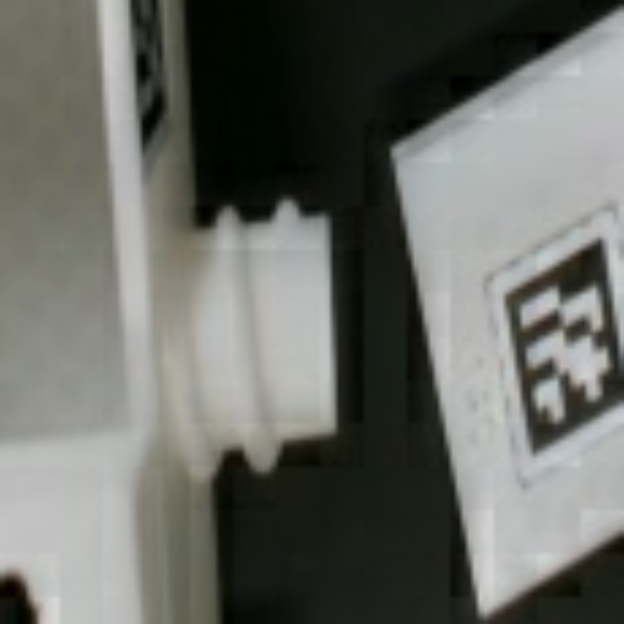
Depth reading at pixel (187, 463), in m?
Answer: 0.136
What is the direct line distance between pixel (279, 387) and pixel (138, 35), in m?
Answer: 0.036
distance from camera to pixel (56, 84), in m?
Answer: 0.163
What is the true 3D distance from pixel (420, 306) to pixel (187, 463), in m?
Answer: 0.055
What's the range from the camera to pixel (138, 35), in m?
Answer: 0.126
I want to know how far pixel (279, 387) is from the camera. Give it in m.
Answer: 0.134
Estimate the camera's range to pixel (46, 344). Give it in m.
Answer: 0.172
